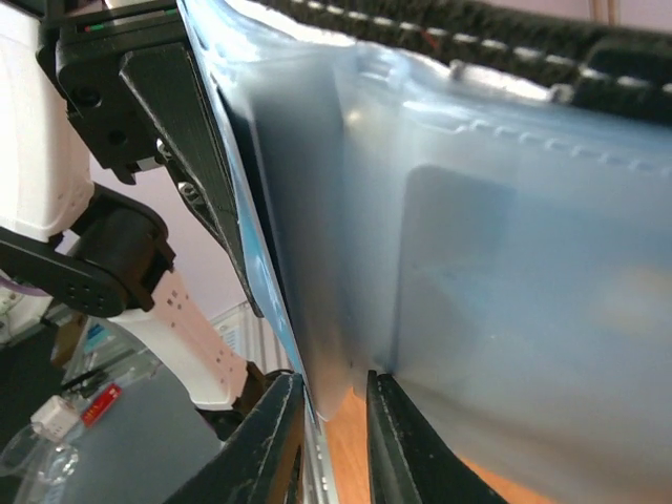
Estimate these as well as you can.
Question: What depth does the camera see pixel (25, 360) at? Answer in a sentence.
Answer: Pixel (25, 360) has a depth from the camera of 118.9 cm.

Question: Which is further into the scene, pixel (87, 470) or pixel (123, 299)? Answer in a sentence.
Answer: Out of pixel (87, 470) and pixel (123, 299), the one further from the camera is pixel (87, 470).

Question: Compared with pixel (298, 415), is pixel (100, 302) closer to the camera?
Answer: no

Question: What is the depth value of pixel (144, 129)? Answer in a sentence.
Answer: The depth of pixel (144, 129) is 15.7 cm.

Question: From where this photo was taken, how far away is pixel (23, 342)? Answer in a sentence.
Answer: From the look of it, pixel (23, 342) is 126.9 cm from the camera.

Question: how far away is pixel (144, 129) from pixel (25, 360)
Answer in a sentence.
Answer: Pixel (25, 360) and pixel (144, 129) are 137.2 cm apart.

